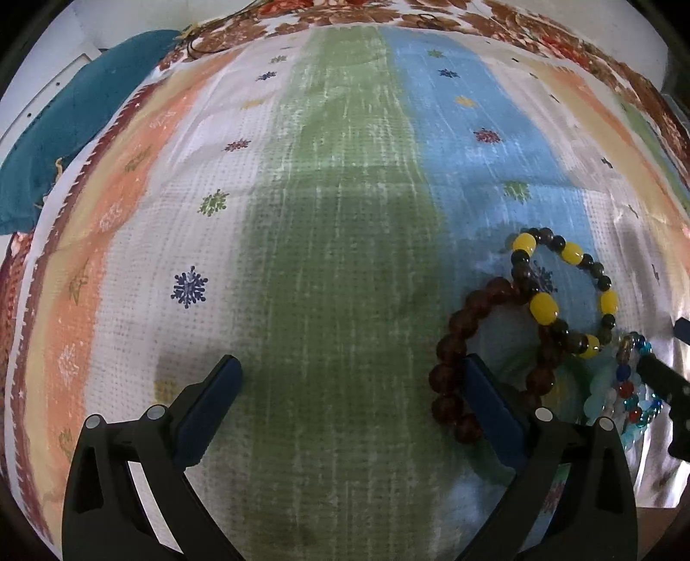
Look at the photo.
Along the camera's viewing axis, the spot at column 182, row 309 is 11.7 centimetres out.
Along the camera's viewing axis, the spot at column 324, row 403 is 10.0 centimetres out.
Along the camera's viewing axis, the spot at column 544, row 326 is 9.7 centimetres out.
Along the camera's viewing axis, the spot at column 237, row 94 is 20.0 centimetres out.
Along the camera's viewing axis, the spot at column 308, row 222 is 13.5 centimetres out.
